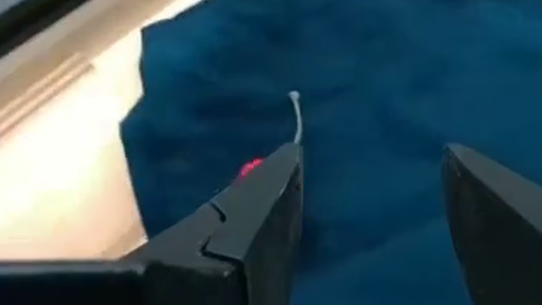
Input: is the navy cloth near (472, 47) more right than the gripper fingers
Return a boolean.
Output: True
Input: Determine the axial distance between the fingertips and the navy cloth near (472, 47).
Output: Approx. 10.2 cm.
